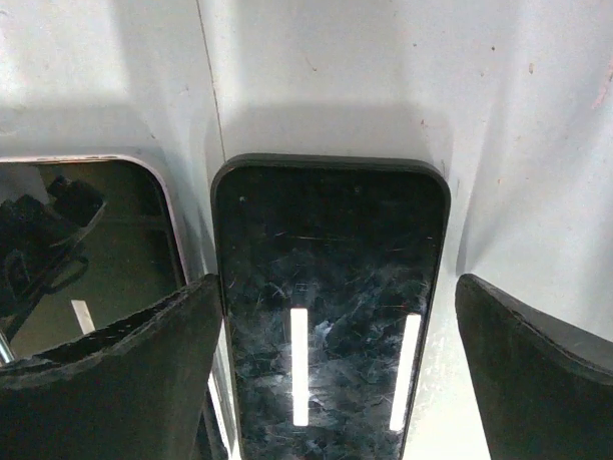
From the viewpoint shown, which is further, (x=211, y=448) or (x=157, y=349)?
(x=211, y=448)

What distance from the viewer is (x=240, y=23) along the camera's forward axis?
0.12 metres

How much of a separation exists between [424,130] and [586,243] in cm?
7.2

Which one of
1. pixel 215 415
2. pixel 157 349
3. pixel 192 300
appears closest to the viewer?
pixel 157 349

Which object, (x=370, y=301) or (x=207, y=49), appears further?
(x=370, y=301)

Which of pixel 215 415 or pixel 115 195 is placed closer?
pixel 115 195

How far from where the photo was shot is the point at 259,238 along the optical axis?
5.41 inches

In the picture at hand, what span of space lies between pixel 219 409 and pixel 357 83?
0.14m

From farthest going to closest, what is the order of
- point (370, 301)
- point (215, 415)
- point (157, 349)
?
point (215, 415)
point (370, 301)
point (157, 349)

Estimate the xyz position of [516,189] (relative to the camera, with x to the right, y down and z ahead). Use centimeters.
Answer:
(6.7, -1.3, 13.3)

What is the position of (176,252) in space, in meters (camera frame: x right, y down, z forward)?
(-0.042, 0.007, 0.143)

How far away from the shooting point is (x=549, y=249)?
0.14 meters

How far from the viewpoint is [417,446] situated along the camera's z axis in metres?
0.19

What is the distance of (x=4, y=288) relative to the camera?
151 millimetres

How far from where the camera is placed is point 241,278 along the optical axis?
0.14 metres

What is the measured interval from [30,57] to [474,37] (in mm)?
121

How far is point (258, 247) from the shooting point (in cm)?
13.9

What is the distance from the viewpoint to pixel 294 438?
18.0cm

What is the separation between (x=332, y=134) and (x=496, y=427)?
0.09 m

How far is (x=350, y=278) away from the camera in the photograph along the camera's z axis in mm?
142

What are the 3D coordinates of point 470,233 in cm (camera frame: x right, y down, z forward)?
(5.5, 0.1, 14.1)

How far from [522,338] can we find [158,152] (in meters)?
0.11

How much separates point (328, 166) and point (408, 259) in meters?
0.04
